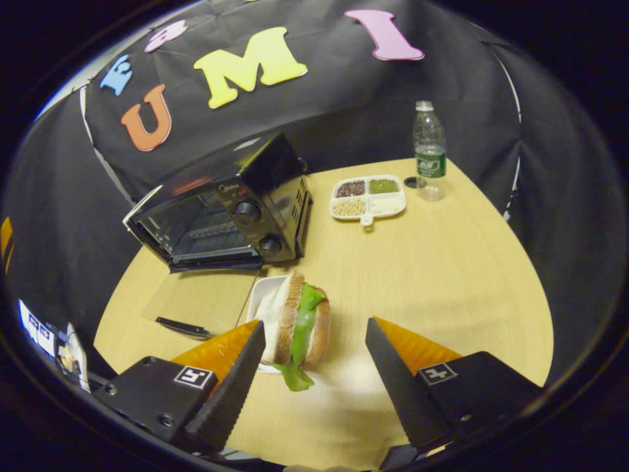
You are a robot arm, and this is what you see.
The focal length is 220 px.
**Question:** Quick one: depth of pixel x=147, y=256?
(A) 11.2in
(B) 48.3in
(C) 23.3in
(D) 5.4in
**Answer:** C

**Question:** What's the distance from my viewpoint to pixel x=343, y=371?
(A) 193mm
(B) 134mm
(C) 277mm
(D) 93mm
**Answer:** A

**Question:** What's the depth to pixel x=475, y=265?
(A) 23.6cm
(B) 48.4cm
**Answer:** A

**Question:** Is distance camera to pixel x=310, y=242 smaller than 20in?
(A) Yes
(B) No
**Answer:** A

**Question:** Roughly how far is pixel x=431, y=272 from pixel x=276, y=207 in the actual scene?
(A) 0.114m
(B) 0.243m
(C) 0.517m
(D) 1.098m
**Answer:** B

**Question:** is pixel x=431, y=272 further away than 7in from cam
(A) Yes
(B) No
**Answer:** A

